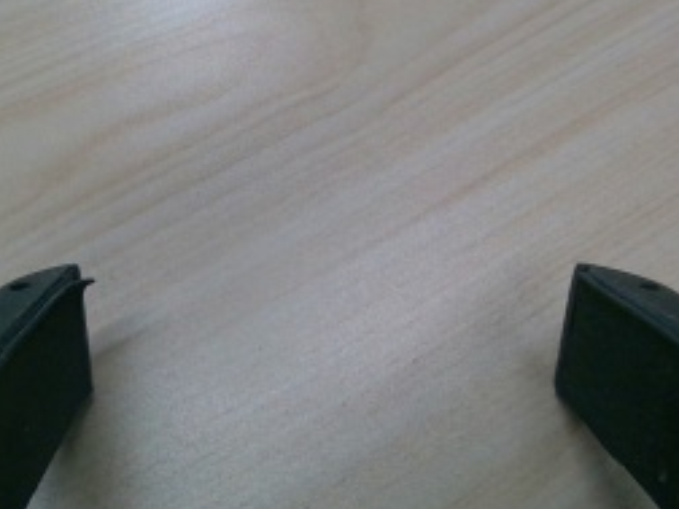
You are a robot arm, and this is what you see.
Tell me the distance from the viewpoint to point (206, 200). Answer: 121 mm
ok so point (432, 418) and point (12, 391), which one is further away from the camera in this shot Answer: point (432, 418)
Is point (445, 189) more distant from the camera than 100 mm? (Y/N) Answer: Y
I want to know how far point (346, 305) is from the camera. Answer: 114 mm
What distance is there between point (567, 410) and point (577, 375)? Answer: 16 mm
What's the z-distance of point (577, 375) from the camera? Answer: 96 mm
